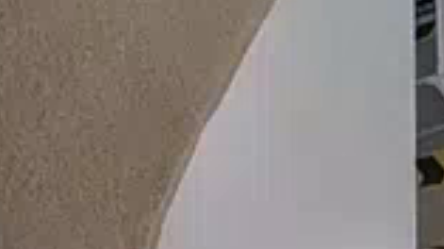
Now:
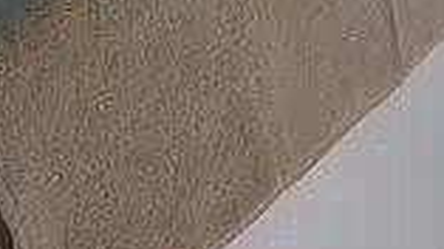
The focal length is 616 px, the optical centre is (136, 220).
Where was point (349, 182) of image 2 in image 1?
[250, 50]
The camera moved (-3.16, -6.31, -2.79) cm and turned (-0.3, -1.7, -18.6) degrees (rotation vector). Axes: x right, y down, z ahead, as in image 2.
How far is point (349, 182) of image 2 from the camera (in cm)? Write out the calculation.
Match in image 1: (250, 50)
Lens distortion: small
With the camera's turn undone = (250, 50) rotated by (0.3, 1.7, 18.6) degrees = (318, 94)
Shift in y = 94 - 182 = -88 px
Pixels from centre = 94 - 220 = -126 px
Depth = (focal length · move down - pixels from centre · move ahead) / shift = (616 · (-6.31) - (-126) · (-2.79)) / (-88) = (-3886.96 - 351.54) / (-88) = -4238.5 / (-88) = 48.2 cm
